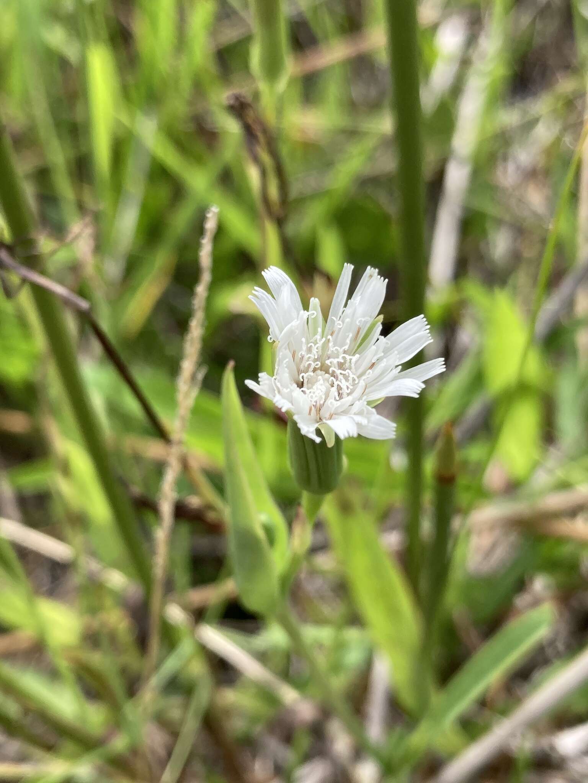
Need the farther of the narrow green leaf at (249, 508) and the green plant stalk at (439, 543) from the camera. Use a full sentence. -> Comparing the green plant stalk at (439, 543) and the narrow green leaf at (249, 508), the more distant object is the green plant stalk.
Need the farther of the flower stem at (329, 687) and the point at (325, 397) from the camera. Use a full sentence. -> Comparing the point at (325, 397) and the flower stem at (329, 687), the more distant object is the flower stem at (329, 687).
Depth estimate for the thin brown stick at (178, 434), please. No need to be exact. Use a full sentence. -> Relative to the camera, the thin brown stick at (178, 434) sits at a depth of 13 cm.
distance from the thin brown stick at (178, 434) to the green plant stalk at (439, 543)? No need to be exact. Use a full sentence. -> The distance from the thin brown stick at (178, 434) to the green plant stalk at (439, 543) is 4 cm.
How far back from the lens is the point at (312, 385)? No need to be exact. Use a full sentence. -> The point at (312, 385) lies at roughly 12 cm from the camera.
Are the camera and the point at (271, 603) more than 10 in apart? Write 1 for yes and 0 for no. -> 0
